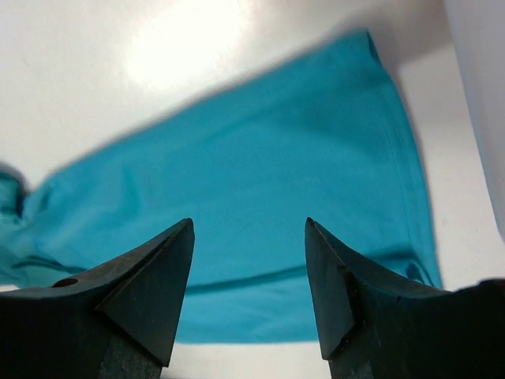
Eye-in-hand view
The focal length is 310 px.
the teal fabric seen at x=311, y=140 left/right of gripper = right
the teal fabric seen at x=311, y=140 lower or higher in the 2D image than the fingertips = higher
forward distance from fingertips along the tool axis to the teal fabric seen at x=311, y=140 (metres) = 0.08
